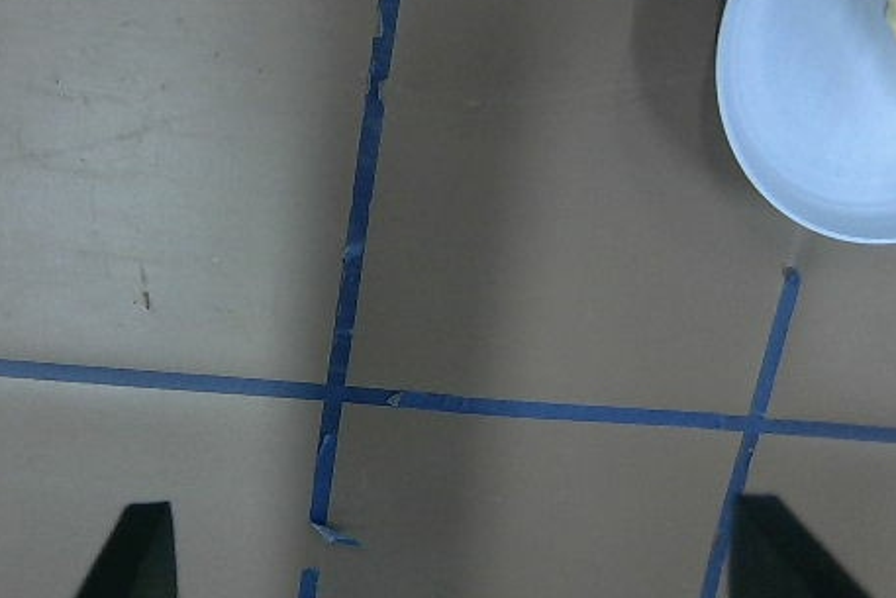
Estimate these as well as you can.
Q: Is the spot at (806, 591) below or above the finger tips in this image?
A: below
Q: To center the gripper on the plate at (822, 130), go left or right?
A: right
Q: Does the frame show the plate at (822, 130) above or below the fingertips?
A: above
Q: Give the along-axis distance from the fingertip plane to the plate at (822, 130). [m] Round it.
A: 0.31
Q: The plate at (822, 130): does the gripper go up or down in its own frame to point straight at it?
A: up
